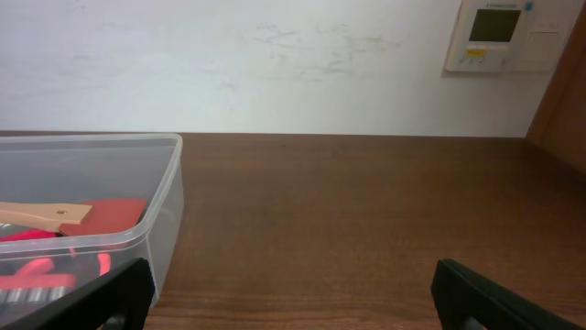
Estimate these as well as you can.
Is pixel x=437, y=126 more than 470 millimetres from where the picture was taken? Yes.
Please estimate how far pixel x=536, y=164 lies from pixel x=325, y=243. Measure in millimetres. 476 millimetres.
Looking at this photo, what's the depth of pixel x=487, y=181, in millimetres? 492 millimetres.
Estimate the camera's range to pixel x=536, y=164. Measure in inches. 21.8 inches.
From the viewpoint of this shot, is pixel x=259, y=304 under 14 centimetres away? No.
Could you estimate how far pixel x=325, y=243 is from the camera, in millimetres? 352 millimetres.
